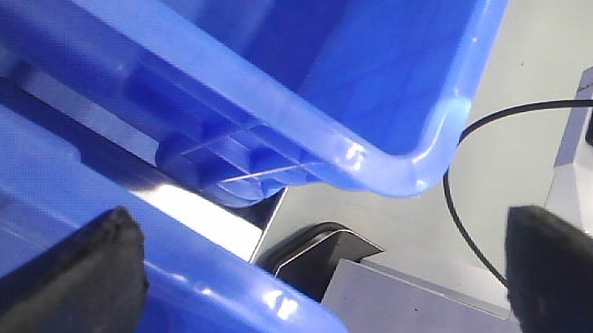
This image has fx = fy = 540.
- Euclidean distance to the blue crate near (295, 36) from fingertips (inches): 11.1
